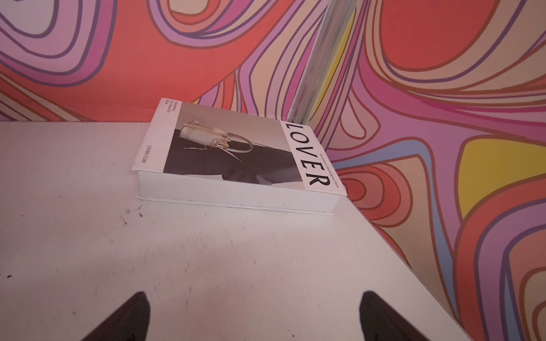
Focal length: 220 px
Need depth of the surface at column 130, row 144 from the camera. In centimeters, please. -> 31.4 cm
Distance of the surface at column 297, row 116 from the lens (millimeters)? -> 545 mm
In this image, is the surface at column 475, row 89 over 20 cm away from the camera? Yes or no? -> yes
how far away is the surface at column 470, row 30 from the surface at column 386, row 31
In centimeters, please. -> 11.2 cm
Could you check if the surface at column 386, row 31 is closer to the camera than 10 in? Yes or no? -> no
